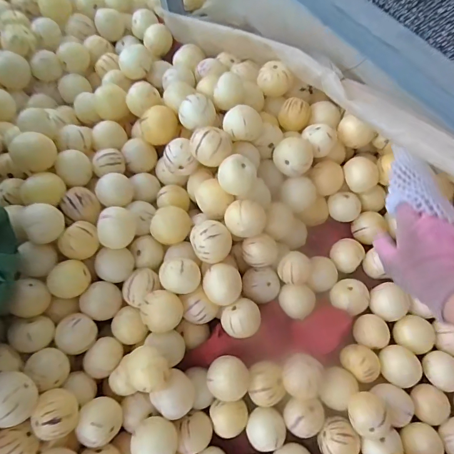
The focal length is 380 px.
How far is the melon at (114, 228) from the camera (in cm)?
48.8
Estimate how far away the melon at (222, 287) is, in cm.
47.6
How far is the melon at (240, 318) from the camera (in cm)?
47.5
